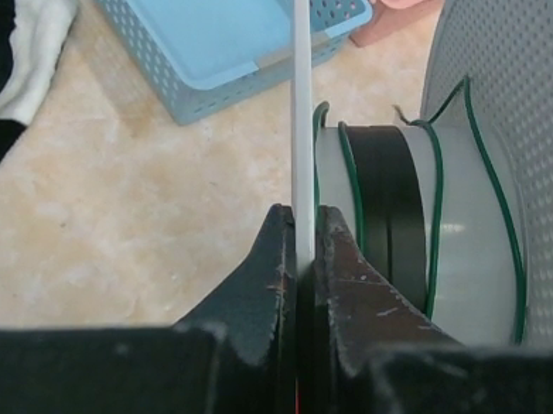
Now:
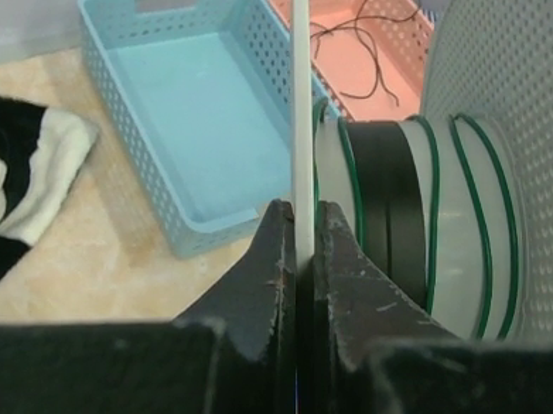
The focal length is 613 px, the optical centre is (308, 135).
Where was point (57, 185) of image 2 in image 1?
[42, 63]
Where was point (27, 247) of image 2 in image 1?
[22, 127]
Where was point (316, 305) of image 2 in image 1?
on the gripper
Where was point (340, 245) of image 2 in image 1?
on the gripper
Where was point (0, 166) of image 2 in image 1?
out of view
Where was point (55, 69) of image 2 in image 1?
out of view
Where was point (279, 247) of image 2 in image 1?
on the gripper
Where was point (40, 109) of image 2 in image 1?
out of view
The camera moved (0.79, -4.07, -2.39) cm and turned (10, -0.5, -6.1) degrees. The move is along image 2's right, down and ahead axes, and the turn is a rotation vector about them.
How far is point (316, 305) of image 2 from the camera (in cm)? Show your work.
In image 1: it moves with the camera, so can't triangulate
Estimated depth ≈ 8.8 cm
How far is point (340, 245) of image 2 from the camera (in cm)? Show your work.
In image 1: it moves with the camera, so can't triangulate
Estimated depth ≈ 11.2 cm
